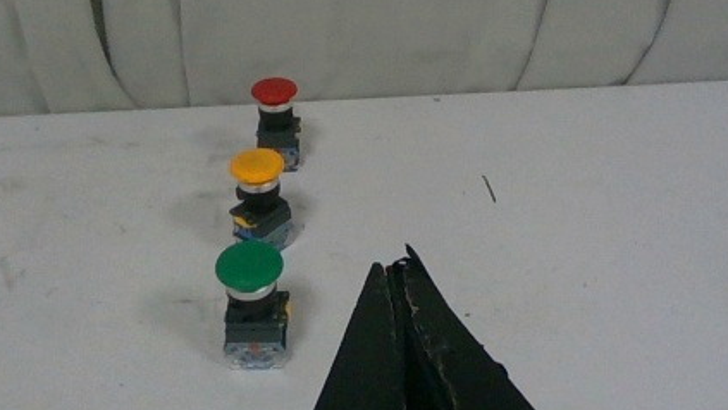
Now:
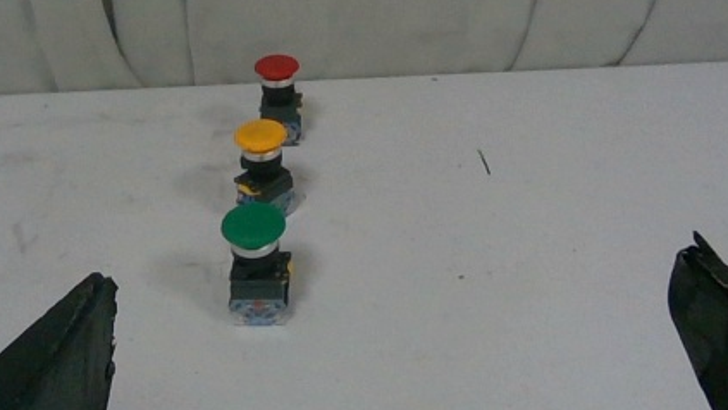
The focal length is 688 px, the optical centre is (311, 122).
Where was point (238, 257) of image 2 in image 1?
[233, 300]
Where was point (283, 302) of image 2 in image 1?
[280, 345]
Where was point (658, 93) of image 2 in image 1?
[667, 114]
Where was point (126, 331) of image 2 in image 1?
[116, 375]
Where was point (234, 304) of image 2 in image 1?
[230, 347]
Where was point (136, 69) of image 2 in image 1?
[130, 90]
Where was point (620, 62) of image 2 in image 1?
[627, 82]
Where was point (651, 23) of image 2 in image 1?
[660, 41]
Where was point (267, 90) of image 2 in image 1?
[264, 114]
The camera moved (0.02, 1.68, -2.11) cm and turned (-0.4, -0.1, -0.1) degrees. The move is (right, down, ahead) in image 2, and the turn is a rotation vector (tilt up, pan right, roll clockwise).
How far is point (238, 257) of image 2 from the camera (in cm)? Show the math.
Match in image 1: (233, 300)
Lens distortion: small
Without the rotation = (233, 300) rotated by (0.4, 0.1, 0.1) degrees = (234, 295)
Parallax in y = 295 - 257 = 38 px
Pixels from centre = 295 - 122 = 173 px
Depth = (focal length · move down - pixels from centre · move ahead) / parallax = (688 · 1.68 - 173 · (-2.11)) / 38 = (1155.84 - (-365.03)) / 38 = 1520.87 / 38 = 40.0 cm
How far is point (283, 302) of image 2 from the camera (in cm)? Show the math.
Match in image 1: (280, 345)
Lens distortion: small
Without the rotation = (280, 345) rotated by (0.4, 0.1, 0.1) degrees = (281, 340)
Parallax in y = 340 - 302 = 38 px
Pixels from centre = 340 - 122 = 218 px
Depth = (focal length · move down - pixels from centre · move ahead) / parallax = (688 · 1.68 - 218 · (-2.11)) / 38 = (1155.84 - (-459.98)) / 38 = 1615.82 / 38 = 42.5 cm
